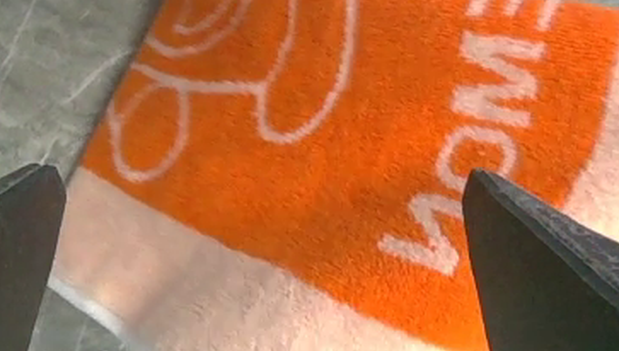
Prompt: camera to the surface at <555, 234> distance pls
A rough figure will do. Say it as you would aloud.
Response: eleven centimetres

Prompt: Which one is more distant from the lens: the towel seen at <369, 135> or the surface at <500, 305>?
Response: the towel seen at <369, 135>

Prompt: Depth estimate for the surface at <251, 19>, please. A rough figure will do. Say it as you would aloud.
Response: thirty-one centimetres

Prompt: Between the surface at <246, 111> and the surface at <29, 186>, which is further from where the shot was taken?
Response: the surface at <246, 111>

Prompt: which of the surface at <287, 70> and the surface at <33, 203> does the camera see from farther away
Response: the surface at <287, 70>

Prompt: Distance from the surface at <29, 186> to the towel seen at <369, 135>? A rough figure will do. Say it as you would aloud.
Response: fifteen centimetres

